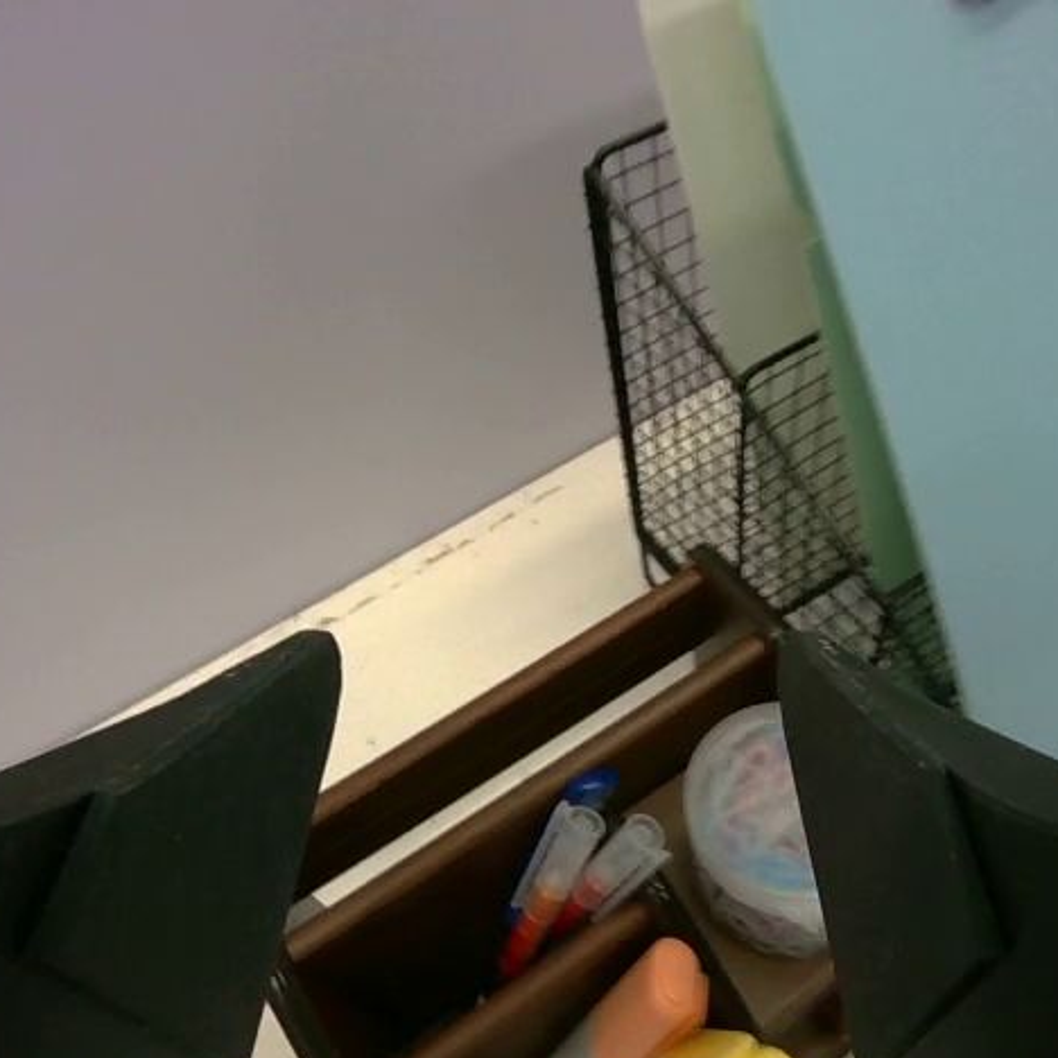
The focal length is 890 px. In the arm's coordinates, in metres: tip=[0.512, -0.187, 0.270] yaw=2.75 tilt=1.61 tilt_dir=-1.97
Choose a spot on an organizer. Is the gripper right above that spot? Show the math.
Organizer: at (385, 973)
Spot straight below the gripper: (633, 937)
Gap right in the image ~ -0.077 m
Gap up in the image ~ -0.006 m
Image right, in the arm's axes = (cos(yaw), sin(yaw)) = (cos(2.75), sin(2.75)) = (-0.924, 0.382)
Image up, in the arm's axes = (-sin(yaw), cos(yaw)) = (-0.382, -0.924)
Move = gap right * image right + gap up * image up = -0.077 * (-0.924, 0.382) + (-0.006) * (-0.382, -0.924) = (0.073, -0.024) m
Goal = tip + move = (0.512, -0.187) + (0.073, -0.024) = (0.585, -0.211) m
Length of the move = sqrt(0.073**2 + (-0.024)**2) = 0.077 m
Lined up (within 0.02 m)? 0.077 >= 0.02, so no
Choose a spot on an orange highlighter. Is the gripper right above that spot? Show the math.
Orange highlighter: at (656, 1007)
Spot straight below the gripper: (633, 937)
Gap right in the image ~ 0.007 m
Gap up in the image ~ -0.022 m
Image right, in the arm's axes = (cos(yaw), sin(yaw)) = (cos(2.75), sin(2.75)) = (-0.924, 0.382)
Image up, in the arm's axes = (-sin(yaw), cos(yaw)) = (-0.382, -0.924)
Move = gap right * image right + gap up * image up = 0.007 * (-0.924, 0.382) + (-0.022) * (-0.382, -0.924) = (0.002, 0.023) m
Goal = tip + move = (0.512, -0.187) + (0.002, 0.023) = (0.514, -0.164) m
Length of the move = sqrt(0.002**2 + 0.023**2) = 0.023 m
Lined up (within 0.02 m)? 0.023 >= 0.02, so no
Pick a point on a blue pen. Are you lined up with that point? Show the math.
Blue pen: at (591, 790)
Spot straight below the gripper: (633, 937)
Gap right in the image ~ -0.009 m
Gap up in the image ~ 0.036 m
Image right, in the arm's axes = (cos(yaw), sin(yaw)) = (cos(2.75), sin(2.75)) = (-0.924, 0.382)
Image up, in the arm's axes = (-sin(yaw), cos(yaw)) = (-0.382, -0.924)
Move = gap right * image right + gap up * image up = -0.009 * (-0.924, 0.382) + 0.036 * (-0.382, -0.924) = (-0.005, -0.037) m
Goal = tip + move = (0.512, -0.187) + (-0.005, -0.037) = (0.507, -0.224) m
Length of the move = sqrt((-0.005)**2 + (-0.037)**2) = 0.037 m
Lined up (within 0.02 m)? 0.037 >= 0.02, so no
